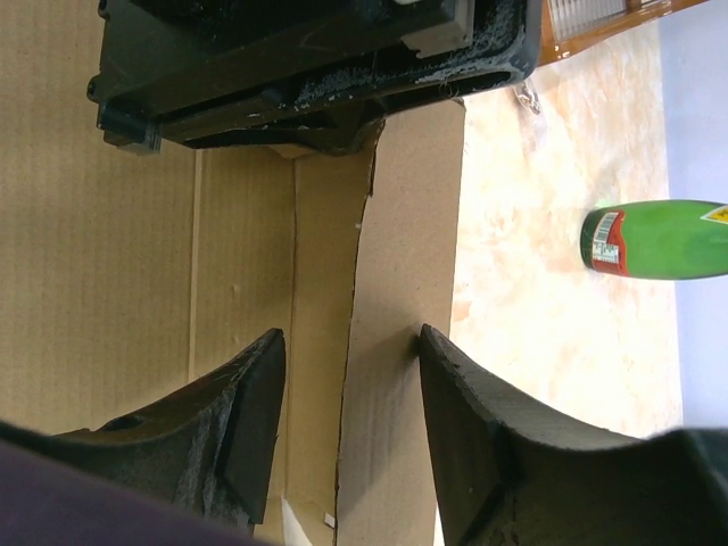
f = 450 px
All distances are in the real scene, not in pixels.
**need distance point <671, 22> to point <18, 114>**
approx. 627 mm

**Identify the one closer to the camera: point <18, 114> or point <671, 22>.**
point <18, 114>

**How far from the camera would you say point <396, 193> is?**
approx. 136 mm

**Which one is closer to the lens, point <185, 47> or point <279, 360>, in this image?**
point <185, 47>

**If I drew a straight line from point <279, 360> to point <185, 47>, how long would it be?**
approx. 84 mm

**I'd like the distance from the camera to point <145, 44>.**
approx. 89 mm

